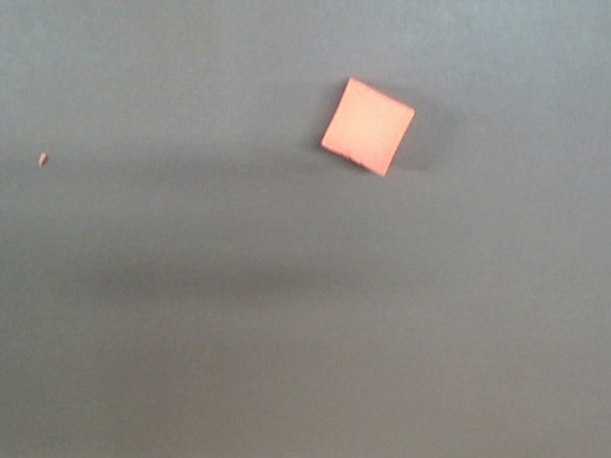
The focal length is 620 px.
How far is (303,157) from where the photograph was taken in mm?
598

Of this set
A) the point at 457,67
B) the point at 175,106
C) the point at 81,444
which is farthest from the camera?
the point at 81,444

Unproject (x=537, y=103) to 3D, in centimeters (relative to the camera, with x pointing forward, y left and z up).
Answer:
(55.9, -21.4, 11.6)

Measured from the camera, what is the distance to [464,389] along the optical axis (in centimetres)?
63.7

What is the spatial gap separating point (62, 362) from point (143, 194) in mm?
215

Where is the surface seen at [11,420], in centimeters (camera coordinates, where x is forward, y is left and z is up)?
(70.8, 33.0, -21.8)

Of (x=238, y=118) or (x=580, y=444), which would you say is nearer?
(x=238, y=118)

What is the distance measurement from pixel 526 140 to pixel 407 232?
14.2cm

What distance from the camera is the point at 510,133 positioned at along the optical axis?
568 millimetres

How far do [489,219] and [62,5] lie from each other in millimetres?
441

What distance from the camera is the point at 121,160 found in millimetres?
618

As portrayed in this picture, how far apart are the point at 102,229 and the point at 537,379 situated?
1.564ft

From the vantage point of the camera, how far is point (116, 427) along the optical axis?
69.6 cm

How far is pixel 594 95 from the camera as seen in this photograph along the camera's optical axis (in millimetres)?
551

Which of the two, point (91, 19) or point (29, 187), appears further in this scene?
point (29, 187)

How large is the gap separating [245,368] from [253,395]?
34 mm

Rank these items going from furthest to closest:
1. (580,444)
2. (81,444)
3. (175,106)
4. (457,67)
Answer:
(81,444) → (580,444) → (175,106) → (457,67)

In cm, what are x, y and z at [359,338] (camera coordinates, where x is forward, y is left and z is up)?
(63.7, -5.7, -11.5)

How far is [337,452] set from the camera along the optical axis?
67.4 centimetres

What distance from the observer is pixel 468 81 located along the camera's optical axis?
0.562 meters

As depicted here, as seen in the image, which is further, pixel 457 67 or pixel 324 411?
pixel 324 411

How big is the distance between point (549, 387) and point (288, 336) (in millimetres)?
285

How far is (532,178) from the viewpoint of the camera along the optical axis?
576mm
